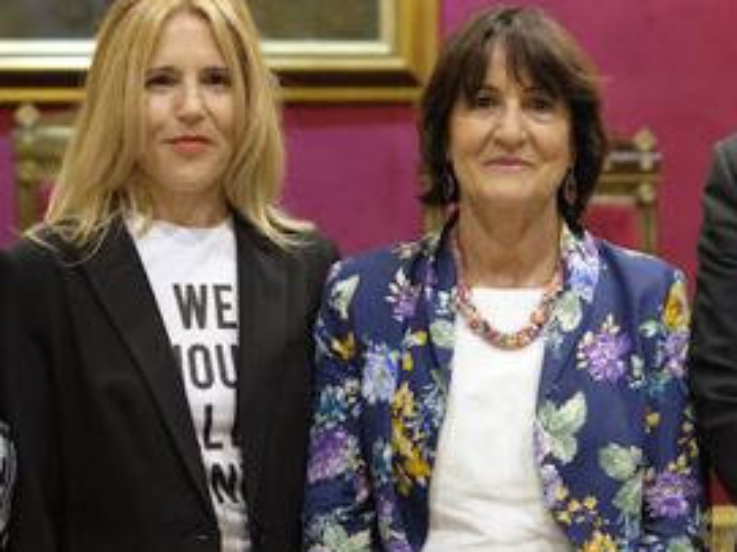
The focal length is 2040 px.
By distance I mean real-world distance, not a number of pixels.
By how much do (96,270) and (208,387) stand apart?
190 millimetres

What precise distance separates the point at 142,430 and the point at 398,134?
4.00m

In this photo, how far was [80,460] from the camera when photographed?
2.35 m

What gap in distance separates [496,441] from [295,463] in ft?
0.80

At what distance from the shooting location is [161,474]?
7.60ft

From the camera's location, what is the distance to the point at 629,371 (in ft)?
7.68

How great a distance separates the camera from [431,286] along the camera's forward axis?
240cm

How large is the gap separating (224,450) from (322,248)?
31 cm

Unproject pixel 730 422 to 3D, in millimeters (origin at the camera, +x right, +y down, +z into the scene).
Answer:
(407, 165, 2292)

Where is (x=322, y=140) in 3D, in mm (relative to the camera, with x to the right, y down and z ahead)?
(-141, -412, 6225)

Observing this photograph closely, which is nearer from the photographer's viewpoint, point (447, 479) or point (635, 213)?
point (447, 479)

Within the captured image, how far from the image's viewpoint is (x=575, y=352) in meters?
2.33

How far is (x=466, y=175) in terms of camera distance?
240cm

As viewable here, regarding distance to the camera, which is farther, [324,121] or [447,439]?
[324,121]

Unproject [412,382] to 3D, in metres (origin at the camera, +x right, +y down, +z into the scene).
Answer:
(0.05, 0.12, 2.34)

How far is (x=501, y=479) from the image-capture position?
2297mm

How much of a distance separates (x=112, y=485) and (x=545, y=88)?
679 millimetres

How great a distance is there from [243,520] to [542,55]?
0.64 metres

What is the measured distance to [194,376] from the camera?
2380mm

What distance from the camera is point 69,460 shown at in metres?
2.36

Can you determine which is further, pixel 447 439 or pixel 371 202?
pixel 371 202
